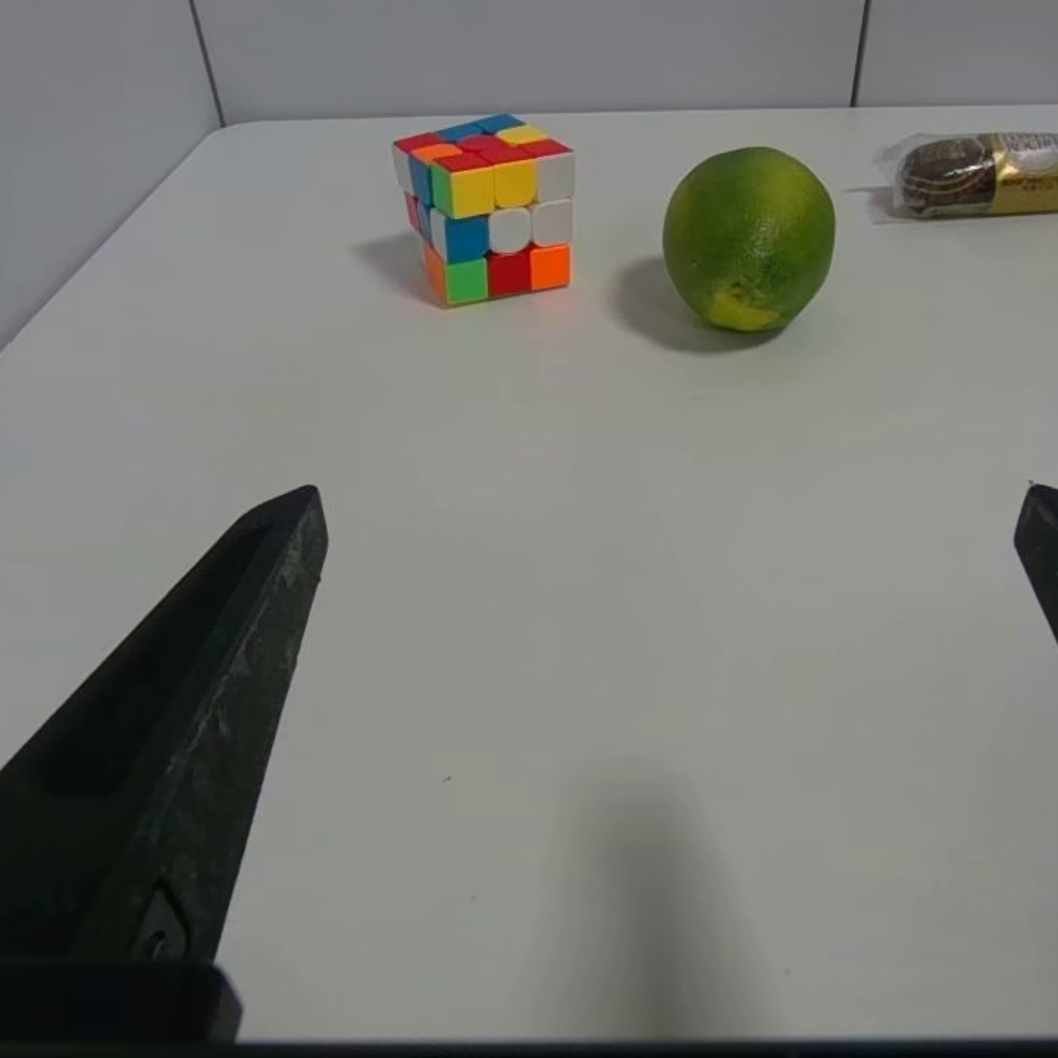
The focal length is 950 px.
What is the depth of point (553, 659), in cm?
24.9
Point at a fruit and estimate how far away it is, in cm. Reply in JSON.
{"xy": [748, 235], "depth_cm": 33.2}
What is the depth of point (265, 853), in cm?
20.7
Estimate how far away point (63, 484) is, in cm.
31.5
